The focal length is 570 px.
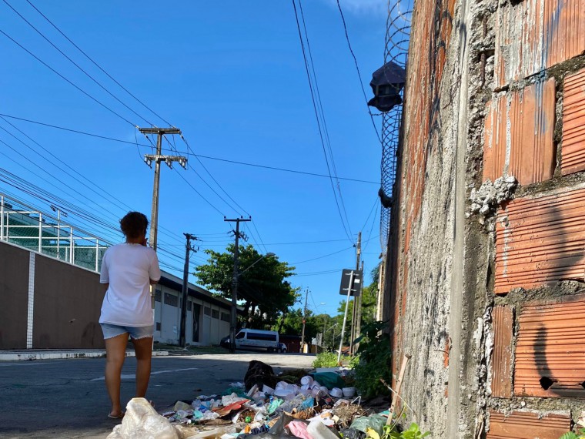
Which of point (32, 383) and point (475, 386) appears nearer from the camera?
point (475, 386)

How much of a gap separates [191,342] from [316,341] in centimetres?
3478

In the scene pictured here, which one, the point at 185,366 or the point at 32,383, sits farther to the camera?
the point at 185,366

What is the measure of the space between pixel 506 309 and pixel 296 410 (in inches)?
99.4

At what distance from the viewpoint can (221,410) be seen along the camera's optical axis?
4488mm

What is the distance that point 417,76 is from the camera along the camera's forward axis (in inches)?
177

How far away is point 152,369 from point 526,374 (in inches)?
402

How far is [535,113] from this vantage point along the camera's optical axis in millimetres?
1869

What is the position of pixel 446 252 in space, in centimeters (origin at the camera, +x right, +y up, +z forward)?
(66, -14, 243)

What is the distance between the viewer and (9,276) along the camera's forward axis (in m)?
19.6

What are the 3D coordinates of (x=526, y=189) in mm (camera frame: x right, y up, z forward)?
(774, 101, 1873)

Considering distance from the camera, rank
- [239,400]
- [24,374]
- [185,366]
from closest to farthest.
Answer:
[239,400], [24,374], [185,366]

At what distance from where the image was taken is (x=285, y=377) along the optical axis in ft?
20.7

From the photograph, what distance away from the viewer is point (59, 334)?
23141 millimetres

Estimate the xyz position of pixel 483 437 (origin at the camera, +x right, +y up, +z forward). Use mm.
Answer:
(645, -733, 1906)

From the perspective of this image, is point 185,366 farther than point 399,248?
Yes

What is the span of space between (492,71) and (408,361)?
6.47ft

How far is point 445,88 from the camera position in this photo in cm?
275

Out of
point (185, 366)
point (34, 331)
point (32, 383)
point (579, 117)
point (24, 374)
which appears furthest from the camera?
point (34, 331)

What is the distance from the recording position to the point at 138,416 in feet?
10.6

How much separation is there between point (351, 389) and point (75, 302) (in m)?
21.7

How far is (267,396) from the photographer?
17.5 ft

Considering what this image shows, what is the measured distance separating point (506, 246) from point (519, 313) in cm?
23
